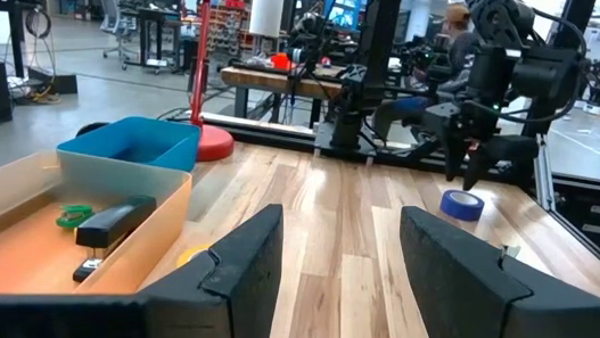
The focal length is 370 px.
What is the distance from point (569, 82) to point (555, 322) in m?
0.54

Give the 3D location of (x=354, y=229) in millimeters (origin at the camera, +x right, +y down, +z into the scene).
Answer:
(76, 84, 511)

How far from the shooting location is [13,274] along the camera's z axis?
35.0 centimetres

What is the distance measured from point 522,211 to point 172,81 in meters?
5.28

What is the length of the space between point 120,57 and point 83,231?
5.94 meters

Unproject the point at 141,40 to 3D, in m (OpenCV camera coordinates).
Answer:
(-2.117, -1.724, 4.959)

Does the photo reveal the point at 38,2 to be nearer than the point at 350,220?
No

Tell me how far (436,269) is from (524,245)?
0.53 metres

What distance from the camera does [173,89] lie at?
482.7 centimetres

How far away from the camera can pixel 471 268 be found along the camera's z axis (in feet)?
0.23

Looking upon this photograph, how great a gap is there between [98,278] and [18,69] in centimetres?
440.9

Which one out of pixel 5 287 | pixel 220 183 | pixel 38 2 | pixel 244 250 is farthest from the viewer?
pixel 38 2

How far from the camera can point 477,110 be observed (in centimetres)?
51.7

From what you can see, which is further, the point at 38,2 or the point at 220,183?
the point at 38,2

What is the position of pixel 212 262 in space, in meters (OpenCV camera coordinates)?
(-0.017, 0.018, 0.071)

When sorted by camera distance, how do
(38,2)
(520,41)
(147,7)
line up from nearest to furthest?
1. (520,41)
2. (38,2)
3. (147,7)

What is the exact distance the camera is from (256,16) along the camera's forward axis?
1942mm

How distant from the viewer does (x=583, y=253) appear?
1.698ft

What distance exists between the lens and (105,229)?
1.133 feet

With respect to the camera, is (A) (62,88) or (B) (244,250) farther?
(A) (62,88)

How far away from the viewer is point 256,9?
1.93 m

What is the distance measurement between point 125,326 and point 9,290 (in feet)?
1.29

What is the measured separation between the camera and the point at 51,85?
3.79 meters
